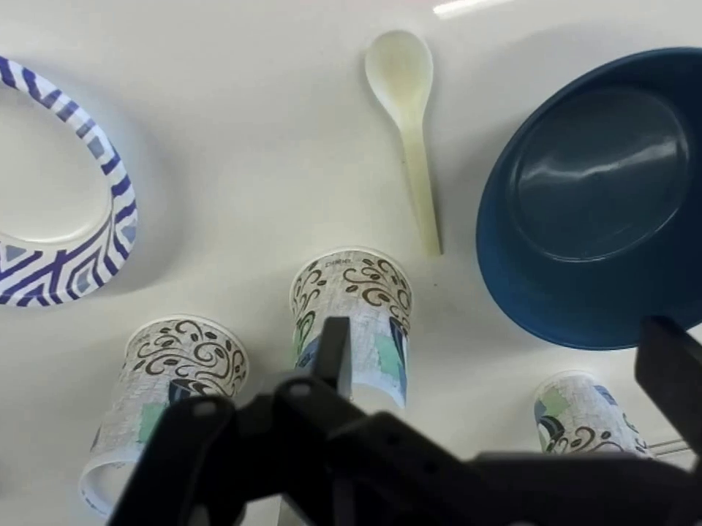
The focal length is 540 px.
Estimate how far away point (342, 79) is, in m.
0.301
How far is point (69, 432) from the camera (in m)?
0.435
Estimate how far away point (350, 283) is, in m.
0.330
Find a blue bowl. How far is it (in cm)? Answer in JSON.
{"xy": [645, 191], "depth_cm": 34.5}
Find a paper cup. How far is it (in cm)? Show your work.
Location: (186, 356)
Opposite edges: (90, 453), (222, 327)
Apparent size = √((222 - 90)² + (453 - 327)²) = 182 px
Real size ≈ 11.2 cm
Distance = focal length × real size / apparent size = 540 × 11.2 / 182 = 33.2 cm
